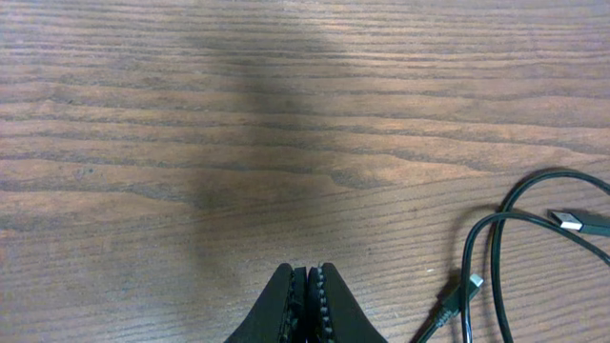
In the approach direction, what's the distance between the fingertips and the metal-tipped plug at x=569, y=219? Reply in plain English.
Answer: 9.5 cm more.
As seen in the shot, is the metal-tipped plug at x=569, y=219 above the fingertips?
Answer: Yes.
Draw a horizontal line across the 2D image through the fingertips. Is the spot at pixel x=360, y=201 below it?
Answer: No.
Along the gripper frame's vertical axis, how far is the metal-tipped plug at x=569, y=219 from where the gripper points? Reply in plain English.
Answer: Go 4.3 cm down.
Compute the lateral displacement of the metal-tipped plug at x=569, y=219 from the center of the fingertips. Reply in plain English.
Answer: 17.1 cm right.
